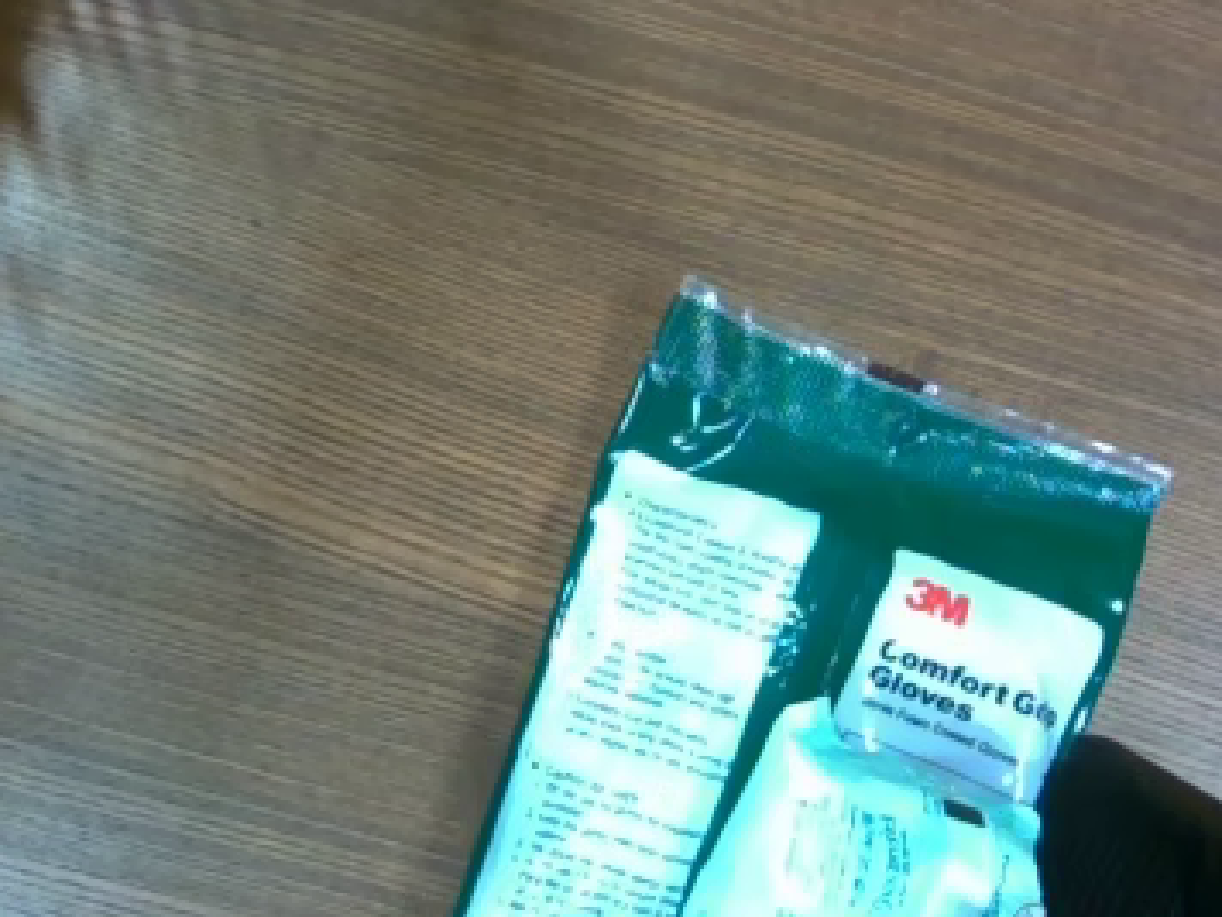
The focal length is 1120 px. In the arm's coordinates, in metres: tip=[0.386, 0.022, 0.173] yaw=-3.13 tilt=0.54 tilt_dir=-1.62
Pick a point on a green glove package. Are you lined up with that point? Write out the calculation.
Green glove package: pixel (859, 547)
Where the gripper would land: (431, 612)
Error right in the picture ≈ 0.105 m
Error up in the picture ≈ 0.017 m
Picture right, in the arm's axes = (cos(yaw), sin(yaw)) = (cos(-3.13), sin(-3.13)) = (-1.000, -0.012)
Picture up, in the arm's axes = (-sin(yaw), cos(yaw)) = (0.012, -1.000)
Move = error right × picture right + error up × picture up = 0.105 × (-1.000, -0.012) + 0.017 × (0.012, -1.000) = (-0.105, -0.018) m
Target = tip + move = (0.386, 0.022) + (-0.105, -0.018) = (0.281, 0.004) m
Length of the move = √((-0.105)² + (-0.018)²) = 0.107 m
Lined up (within 0.02 m)? 0.107 ≥ 0.02, so no
